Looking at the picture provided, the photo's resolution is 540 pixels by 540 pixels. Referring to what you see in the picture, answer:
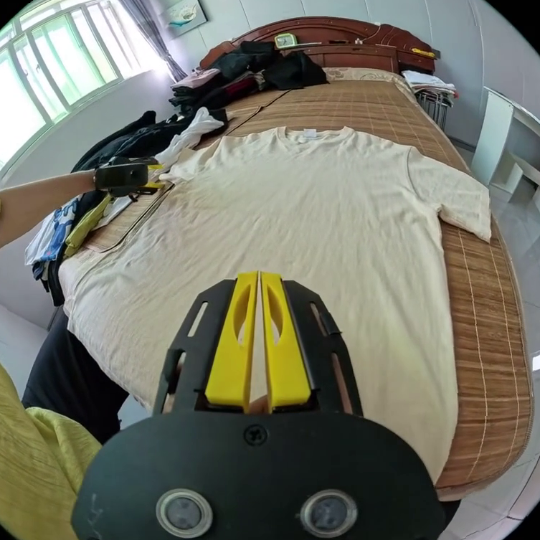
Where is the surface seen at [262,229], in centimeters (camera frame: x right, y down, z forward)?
(-1.3, -6.8, 33.3)

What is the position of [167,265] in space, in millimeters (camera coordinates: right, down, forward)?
(-183, -10, 328)

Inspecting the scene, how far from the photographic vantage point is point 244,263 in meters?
0.297

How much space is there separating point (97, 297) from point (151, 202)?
314 millimetres

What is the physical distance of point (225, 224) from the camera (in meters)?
0.363

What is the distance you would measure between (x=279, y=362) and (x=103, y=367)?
1.083 ft

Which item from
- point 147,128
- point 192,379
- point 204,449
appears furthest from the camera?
point 147,128

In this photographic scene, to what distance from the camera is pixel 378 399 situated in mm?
152

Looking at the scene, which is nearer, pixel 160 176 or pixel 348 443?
pixel 348 443

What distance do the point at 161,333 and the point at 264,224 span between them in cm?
23.7

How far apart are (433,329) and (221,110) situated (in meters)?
1.107

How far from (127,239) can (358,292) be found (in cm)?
51.1

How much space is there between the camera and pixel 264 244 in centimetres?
31.2

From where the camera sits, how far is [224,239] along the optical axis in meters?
0.339

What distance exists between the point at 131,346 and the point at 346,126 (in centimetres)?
74.3

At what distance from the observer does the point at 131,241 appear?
0.405m

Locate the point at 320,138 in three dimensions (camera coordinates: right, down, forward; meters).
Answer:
(0.146, -0.374, 0.490)

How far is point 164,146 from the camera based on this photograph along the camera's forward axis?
2.072 feet

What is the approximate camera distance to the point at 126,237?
42.7 centimetres

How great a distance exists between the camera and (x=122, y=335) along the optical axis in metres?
0.242

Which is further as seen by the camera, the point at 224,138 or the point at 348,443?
the point at 224,138

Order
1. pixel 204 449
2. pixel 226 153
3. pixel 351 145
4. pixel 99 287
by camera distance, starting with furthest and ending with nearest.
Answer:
pixel 226 153, pixel 351 145, pixel 99 287, pixel 204 449

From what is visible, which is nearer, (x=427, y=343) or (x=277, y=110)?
(x=427, y=343)
